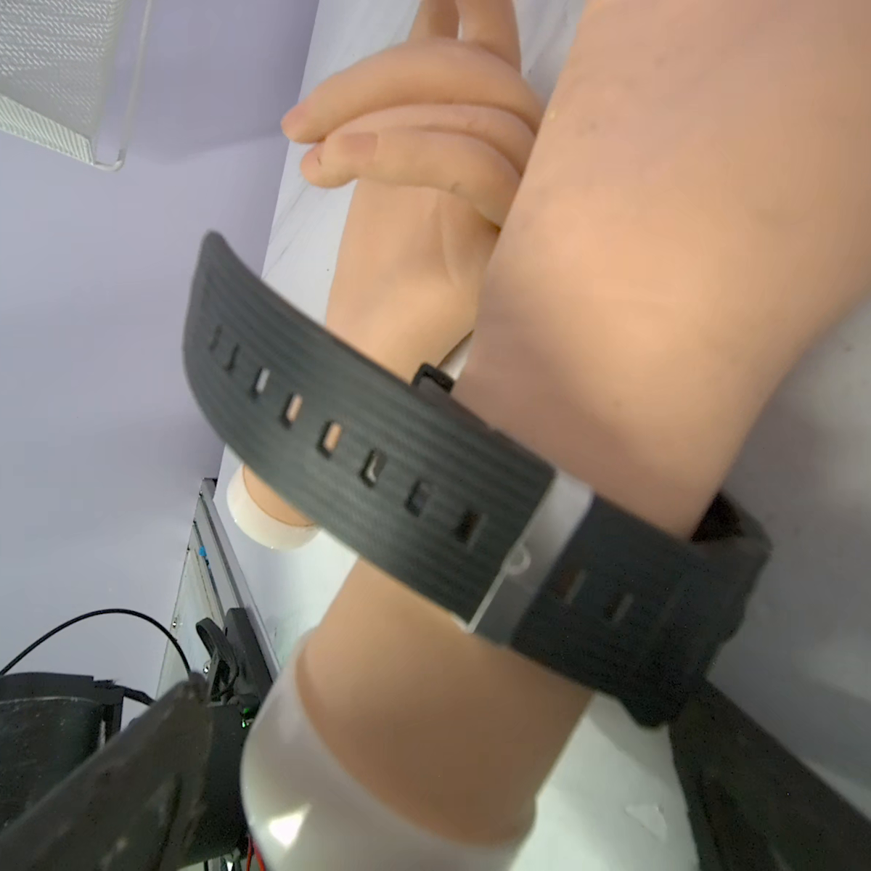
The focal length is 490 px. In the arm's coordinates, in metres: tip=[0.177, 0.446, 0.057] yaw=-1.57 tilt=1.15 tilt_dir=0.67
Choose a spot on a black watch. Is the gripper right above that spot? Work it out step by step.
Black watch: pixel (619, 603)
Going straight down, the gripper lands at: (580, 686)
Offset right in the image ~ 0.047 m
Offset up in the image ~ 0.017 m
Image right, in the arm's axes = (cos(yaw), sin(yaw)) = (cos(-1.57), sin(-1.57)) = (0.001, -1.000)
Image up, in the arm's axes = (-sin(yaw), cos(yaw)) = (1.000, 0.001)
Move = offset right * image right + offset up * image up = 0.047 * (0.001, -1.000) + 0.017 * (1.000, 0.001) = (0.017, -0.047) m
Target = tip + move = (0.177, 0.446) + (0.017, -0.047) = (0.194, 0.399) m
Length of the move = sqrt(0.017**2 + (-0.047)**2) = 0.050 m
Lined up (within 0.02 m)? 0.050 >= 0.02, so no
